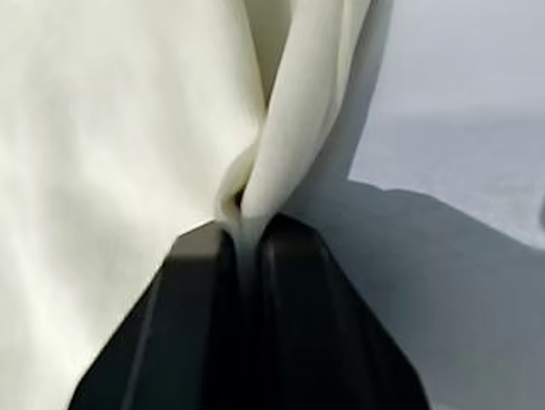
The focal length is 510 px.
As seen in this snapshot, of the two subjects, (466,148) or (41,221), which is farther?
(41,221)

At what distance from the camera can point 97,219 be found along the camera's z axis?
113mm

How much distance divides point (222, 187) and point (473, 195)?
0.04 meters

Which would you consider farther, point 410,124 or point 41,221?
point 41,221

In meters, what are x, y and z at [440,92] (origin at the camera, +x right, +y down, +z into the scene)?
(0.027, -0.018, 0.083)

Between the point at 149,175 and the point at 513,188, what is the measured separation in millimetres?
67

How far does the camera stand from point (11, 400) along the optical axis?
128 millimetres

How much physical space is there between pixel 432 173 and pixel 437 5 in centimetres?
2.7

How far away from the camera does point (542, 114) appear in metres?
0.08

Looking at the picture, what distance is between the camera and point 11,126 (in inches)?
5.27

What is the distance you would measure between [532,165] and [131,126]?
0.07 meters

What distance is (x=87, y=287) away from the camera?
0.11m

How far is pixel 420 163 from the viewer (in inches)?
3.32

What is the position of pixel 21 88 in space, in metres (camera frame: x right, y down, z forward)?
(-0.063, -0.029, 0.132)

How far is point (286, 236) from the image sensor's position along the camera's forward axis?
73mm

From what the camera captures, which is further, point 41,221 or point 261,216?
point 41,221

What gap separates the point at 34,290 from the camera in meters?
0.12

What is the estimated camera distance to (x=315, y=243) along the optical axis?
7.1 cm

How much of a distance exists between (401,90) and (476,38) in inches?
0.54

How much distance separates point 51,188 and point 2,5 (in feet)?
0.19

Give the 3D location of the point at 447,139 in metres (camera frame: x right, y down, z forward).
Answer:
(0.028, -0.011, 0.083)
